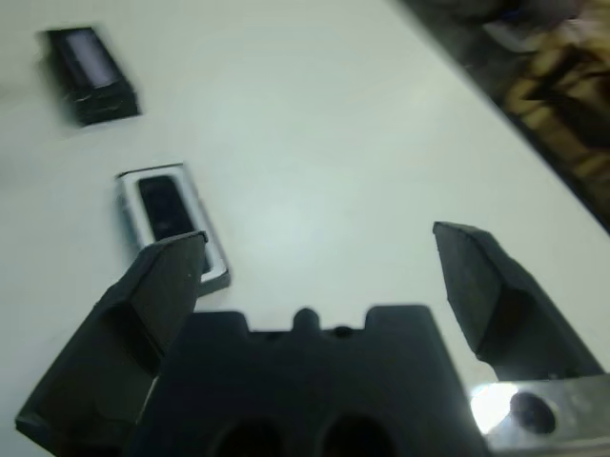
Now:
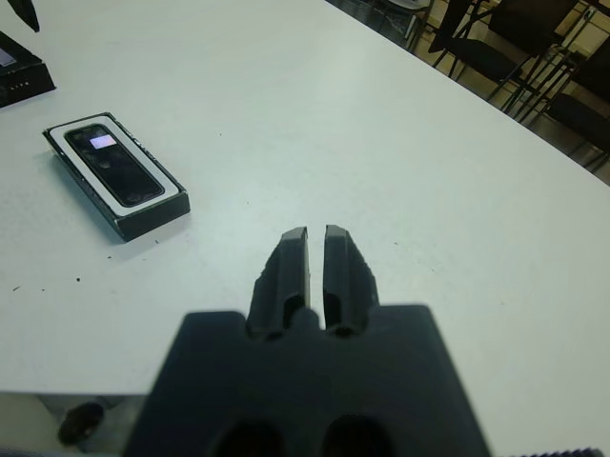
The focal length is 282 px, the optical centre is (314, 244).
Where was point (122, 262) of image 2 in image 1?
hidden
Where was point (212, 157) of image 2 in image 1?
[270, 221]
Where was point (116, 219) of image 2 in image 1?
hidden
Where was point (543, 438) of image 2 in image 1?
out of view
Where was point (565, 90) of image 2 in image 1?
out of view
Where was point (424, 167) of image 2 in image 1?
hidden
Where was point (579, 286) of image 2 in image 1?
out of view
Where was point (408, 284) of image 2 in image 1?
hidden
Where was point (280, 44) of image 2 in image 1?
[369, 94]
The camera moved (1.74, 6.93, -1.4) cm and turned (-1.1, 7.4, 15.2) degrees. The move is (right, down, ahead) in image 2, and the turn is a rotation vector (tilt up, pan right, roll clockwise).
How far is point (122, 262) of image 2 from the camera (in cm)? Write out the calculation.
In image 1: hidden, so can't triangulate
Estimated depth ≈ 18.4 cm
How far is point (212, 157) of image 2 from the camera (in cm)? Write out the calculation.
In image 1: (270, 221)
Lens distortion: small
Corrected for the turn = (270, 221) rotated by (1.1, -7.4, -15.2) degrees = (227, 232)
Disparity in y = 232 - 157 = 75 px
Pixels from centre = 232 - 244 = -12 px
Depth = (focal length * move down - pixels from centre * move ahead) / disparity = (282 * 6.93 - (-12) * (-1.4)) / 75 = (1954.26 - 16.8) / 75 = 1937.46 / 75 = 25.8 cm
